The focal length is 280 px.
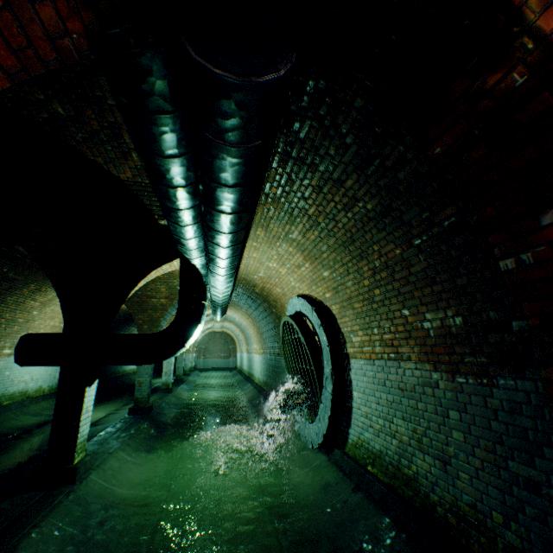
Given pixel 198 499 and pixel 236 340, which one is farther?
pixel 236 340

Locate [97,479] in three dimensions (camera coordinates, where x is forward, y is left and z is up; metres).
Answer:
(4.68, 3.03, -3.43)

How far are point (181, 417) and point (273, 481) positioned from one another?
242 inches

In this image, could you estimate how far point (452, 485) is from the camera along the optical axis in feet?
9.20

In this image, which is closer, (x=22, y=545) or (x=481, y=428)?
(x=481, y=428)

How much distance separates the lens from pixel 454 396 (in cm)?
281

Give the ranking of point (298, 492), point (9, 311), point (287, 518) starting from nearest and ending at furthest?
point (287, 518)
point (298, 492)
point (9, 311)

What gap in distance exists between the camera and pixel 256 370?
54.5 ft

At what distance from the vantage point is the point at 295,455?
6.08m

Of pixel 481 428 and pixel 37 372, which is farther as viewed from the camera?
pixel 37 372

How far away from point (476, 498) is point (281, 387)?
8080 millimetres

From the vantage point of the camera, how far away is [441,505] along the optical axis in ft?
9.57

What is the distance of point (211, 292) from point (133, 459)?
13.2 feet

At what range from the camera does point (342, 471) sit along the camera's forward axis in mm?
4797

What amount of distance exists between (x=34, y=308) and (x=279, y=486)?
10696mm

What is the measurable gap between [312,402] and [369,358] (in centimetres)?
268

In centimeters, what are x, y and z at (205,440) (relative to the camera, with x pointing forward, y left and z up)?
(804, 207, -476)

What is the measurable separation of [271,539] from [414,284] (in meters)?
3.94

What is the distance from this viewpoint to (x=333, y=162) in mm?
3207

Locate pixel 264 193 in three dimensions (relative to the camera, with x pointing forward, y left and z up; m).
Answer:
(4.26, 0.18, 1.27)

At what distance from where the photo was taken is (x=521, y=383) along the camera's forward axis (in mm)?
2201

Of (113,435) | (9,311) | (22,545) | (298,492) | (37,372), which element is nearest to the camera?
(22,545)

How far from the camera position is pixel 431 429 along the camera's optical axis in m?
3.10
